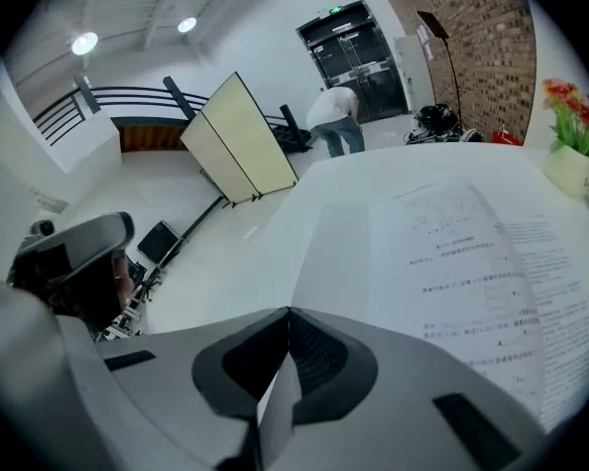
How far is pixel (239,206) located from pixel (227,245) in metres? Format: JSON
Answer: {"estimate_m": 1.2}
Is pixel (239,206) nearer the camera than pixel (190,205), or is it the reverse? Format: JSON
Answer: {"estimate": "pixel (239,206)"}
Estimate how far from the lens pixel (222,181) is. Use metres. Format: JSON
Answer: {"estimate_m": 2.8}
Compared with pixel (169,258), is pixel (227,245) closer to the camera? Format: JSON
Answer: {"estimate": true}
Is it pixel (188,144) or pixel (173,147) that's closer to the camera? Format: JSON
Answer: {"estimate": "pixel (188,144)"}
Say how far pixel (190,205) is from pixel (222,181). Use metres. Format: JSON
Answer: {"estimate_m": 1.6}
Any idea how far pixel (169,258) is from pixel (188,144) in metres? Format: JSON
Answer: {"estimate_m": 2.6}
